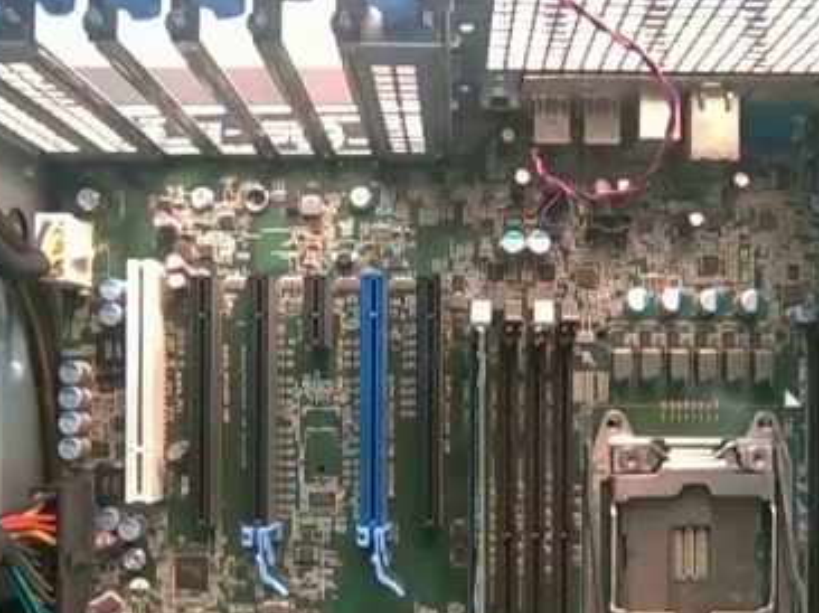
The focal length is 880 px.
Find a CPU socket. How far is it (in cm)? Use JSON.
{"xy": [688, 515], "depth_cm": 32.2}
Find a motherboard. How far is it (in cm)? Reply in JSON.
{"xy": [439, 437], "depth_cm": 32.0}
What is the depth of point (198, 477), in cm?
31.4
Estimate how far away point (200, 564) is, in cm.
32.2
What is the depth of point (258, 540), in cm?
31.0
